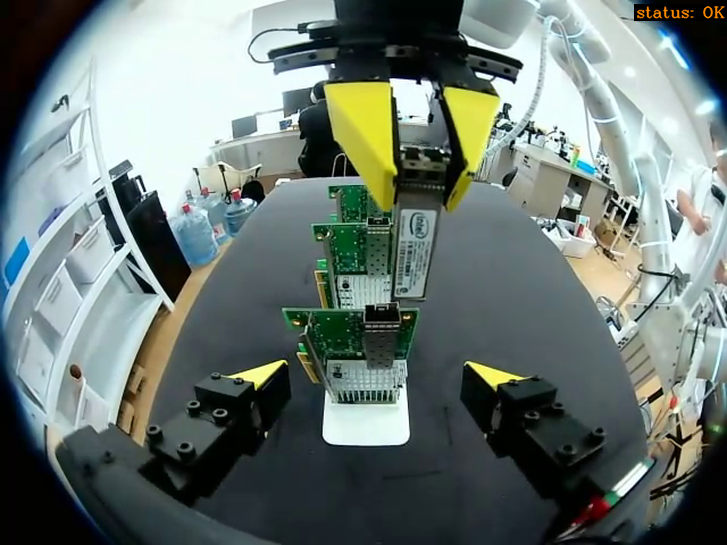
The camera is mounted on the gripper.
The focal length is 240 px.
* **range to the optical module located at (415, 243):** 76 mm
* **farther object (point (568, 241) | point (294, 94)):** Point (294, 94)
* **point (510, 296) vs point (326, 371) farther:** Point (510, 296)
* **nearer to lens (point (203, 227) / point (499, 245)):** Point (499, 245)
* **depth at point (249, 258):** 375 mm
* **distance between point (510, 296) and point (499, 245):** 134 mm
